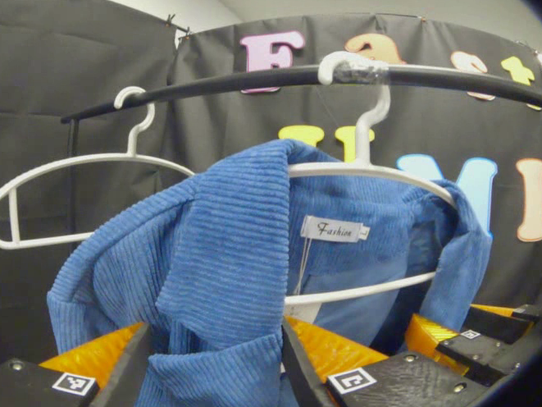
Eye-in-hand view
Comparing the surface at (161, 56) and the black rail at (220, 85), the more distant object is the surface at (161, 56).
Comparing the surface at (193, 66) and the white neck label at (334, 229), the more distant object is the surface at (193, 66).
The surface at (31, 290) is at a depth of 561 mm.
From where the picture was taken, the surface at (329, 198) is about 175 mm away.
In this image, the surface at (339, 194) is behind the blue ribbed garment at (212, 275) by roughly 68 mm.
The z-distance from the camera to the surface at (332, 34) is 852 mm.
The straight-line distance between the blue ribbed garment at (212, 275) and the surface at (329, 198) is 99 mm.
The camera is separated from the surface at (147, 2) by 1065 mm.
